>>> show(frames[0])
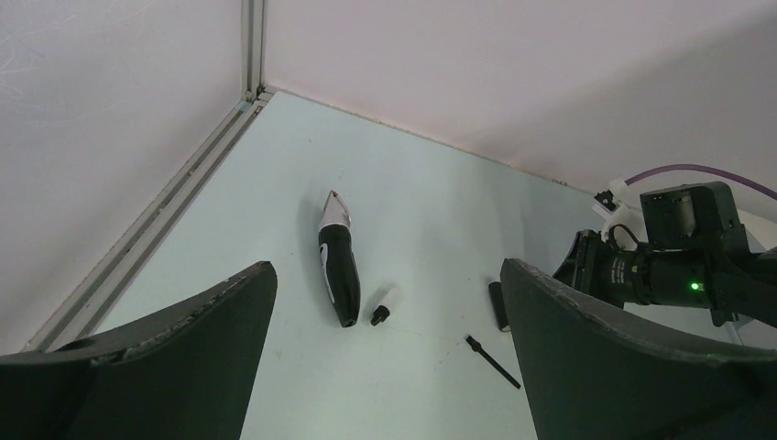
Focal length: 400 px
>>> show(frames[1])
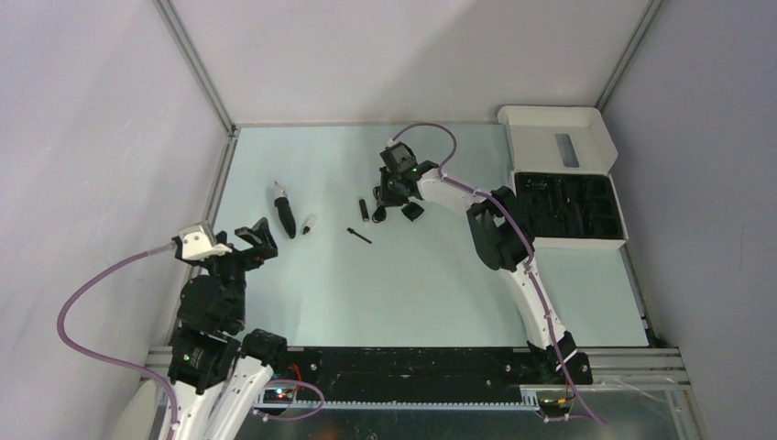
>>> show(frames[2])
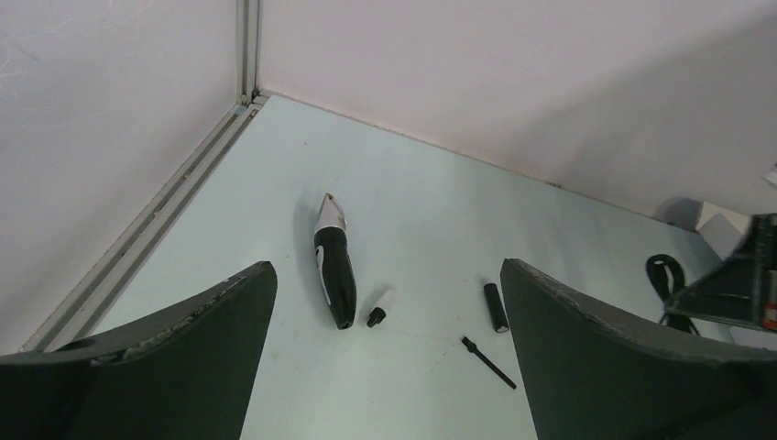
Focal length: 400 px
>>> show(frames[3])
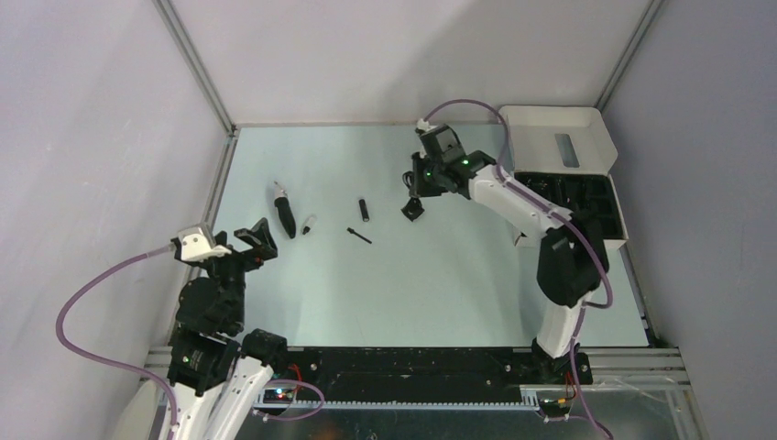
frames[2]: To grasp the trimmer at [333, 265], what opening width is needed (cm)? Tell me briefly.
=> That'd be about 3.9 cm.
